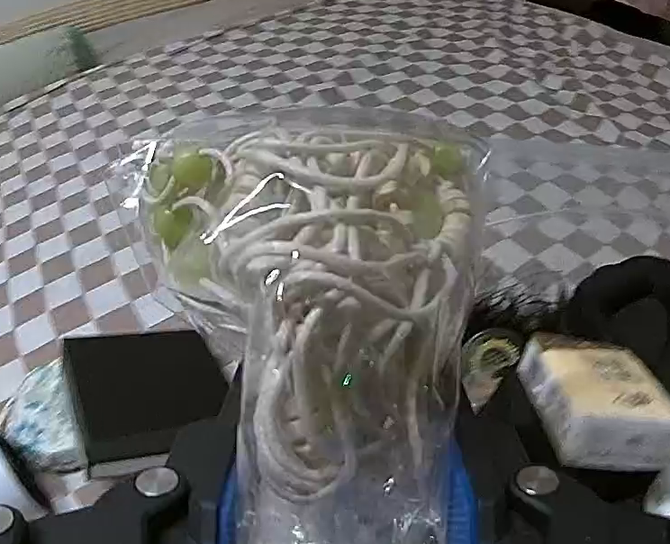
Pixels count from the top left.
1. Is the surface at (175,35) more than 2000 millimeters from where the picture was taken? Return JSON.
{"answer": false}
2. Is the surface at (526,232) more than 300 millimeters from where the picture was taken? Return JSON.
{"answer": true}
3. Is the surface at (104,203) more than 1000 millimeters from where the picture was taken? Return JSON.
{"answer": false}
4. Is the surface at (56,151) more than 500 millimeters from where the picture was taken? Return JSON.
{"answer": true}
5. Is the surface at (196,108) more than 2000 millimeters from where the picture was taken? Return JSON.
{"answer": false}
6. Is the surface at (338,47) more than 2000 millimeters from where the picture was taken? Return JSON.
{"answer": false}
